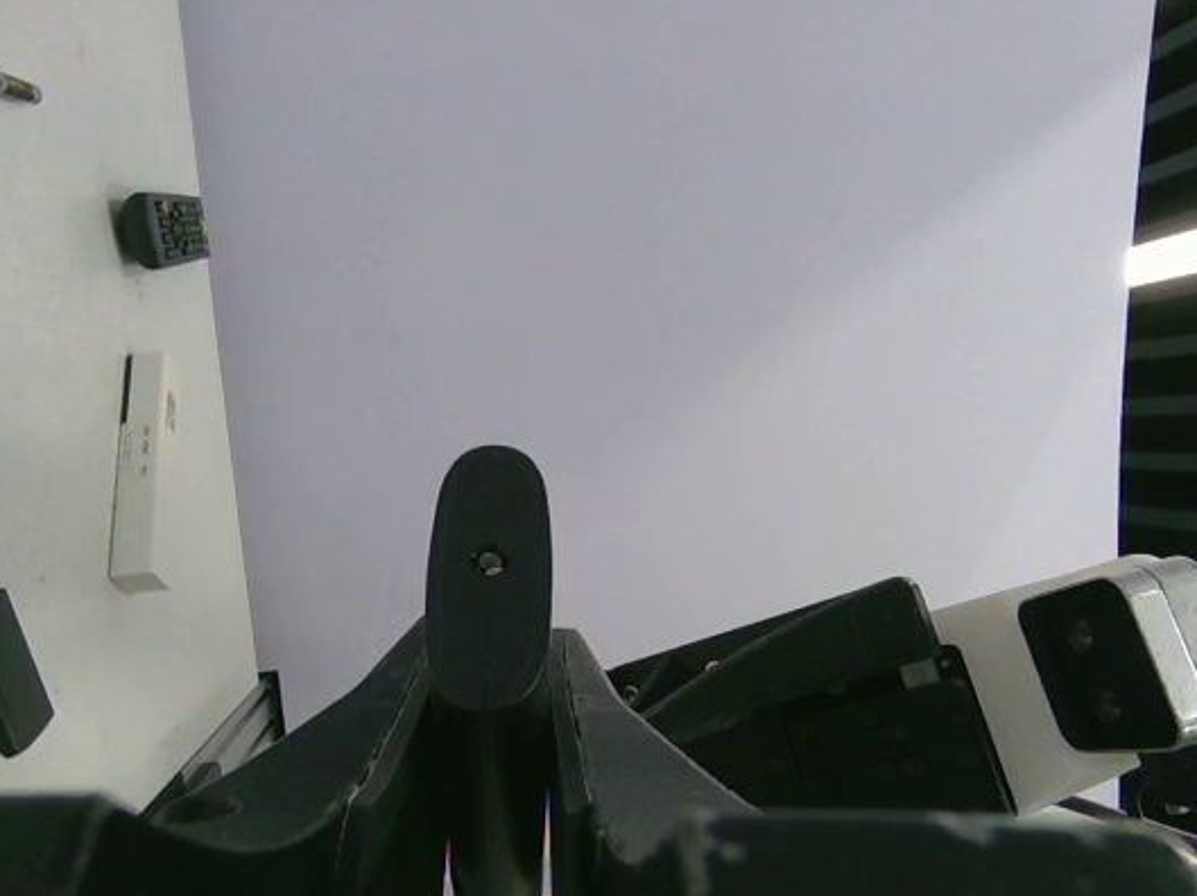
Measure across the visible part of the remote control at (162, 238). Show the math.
True size ~ 4.9 cm
Edge pixels: (162, 195), (162, 268)
Size in the image = 268 - 195 = 73 px
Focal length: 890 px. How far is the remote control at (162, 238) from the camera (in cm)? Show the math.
Depth = focal length * true size / size in the image = 890 * 4.9 / 73 = 59.7 cm
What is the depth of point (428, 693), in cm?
10.6
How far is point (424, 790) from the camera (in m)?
0.099
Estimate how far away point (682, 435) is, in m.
0.849
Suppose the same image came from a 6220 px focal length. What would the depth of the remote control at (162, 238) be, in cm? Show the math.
Depth = focal length * true size / size in the image = 6220 * 4.9 / 73 = 417.5 cm
